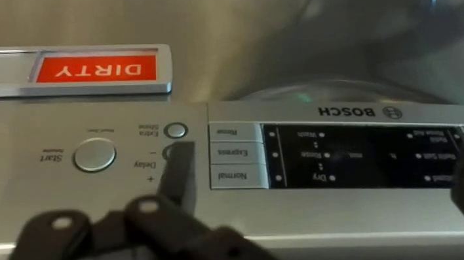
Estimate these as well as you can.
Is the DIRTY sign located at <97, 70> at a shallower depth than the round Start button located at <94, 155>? No
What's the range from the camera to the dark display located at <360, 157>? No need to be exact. 0.26 meters
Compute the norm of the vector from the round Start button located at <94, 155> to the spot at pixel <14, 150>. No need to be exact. 0.04 meters
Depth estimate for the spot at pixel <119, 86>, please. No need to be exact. 0.29 meters
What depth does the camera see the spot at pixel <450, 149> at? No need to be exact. 0.27 meters
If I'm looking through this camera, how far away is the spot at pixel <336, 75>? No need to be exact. 0.34 meters
